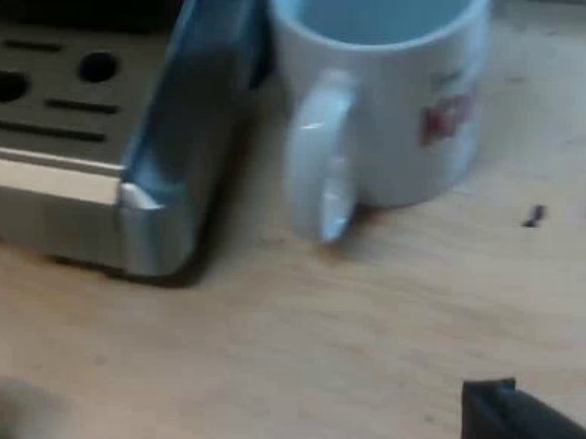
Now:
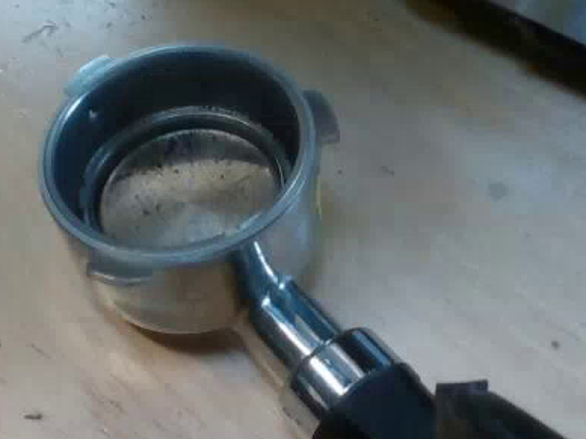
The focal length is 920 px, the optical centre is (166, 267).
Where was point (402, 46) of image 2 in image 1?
[29, 285]
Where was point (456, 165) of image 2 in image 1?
[74, 350]
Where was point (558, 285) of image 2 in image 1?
[140, 404]
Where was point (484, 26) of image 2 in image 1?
[72, 256]
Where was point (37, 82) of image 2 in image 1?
out of view
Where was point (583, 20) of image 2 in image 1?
[107, 252]
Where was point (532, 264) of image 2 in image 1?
[125, 396]
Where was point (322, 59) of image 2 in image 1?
out of view
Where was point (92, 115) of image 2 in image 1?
out of view
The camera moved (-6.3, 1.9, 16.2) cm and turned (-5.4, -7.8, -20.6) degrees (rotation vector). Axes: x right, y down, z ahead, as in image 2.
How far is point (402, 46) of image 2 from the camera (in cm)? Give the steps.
In image 1: (29, 285)
Lens distortion: small
Corrected for the turn = (29, 285) rotated by (5.4, 7.8, 20.6) degrees = (170, 173)
Disparity in x = 170 - 402 = -232 px
Pixels from centre = 170 - 166 = 4 px
Depth = (focal length · move right - pixels from centre · move ahead) / disparity = (920 · (-6.3) - 4 · 16.2) / (-232) = (-5796 - 64.8) / (-232) = -5860.8 / (-232) = 25.3 cm
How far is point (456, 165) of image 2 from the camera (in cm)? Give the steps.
In image 1: (74, 350)
Lens distortion: small
Corrected for the turn = (74, 350) rotated by (5.4, 7.8, 20.6) degrees = (189, 249)
Disparity in x = 189 - 456 = -267 px
Pixels from centre = 189 - 166 = 23 px
Depth = (focal length · move right - pixels from centre · move ahead) / disparity = (920 · (-6.3) - 23 · 16.2) / (-267) = (-5796 - 372.6) / (-267) = -6168.6 / (-267) = 23.1 cm
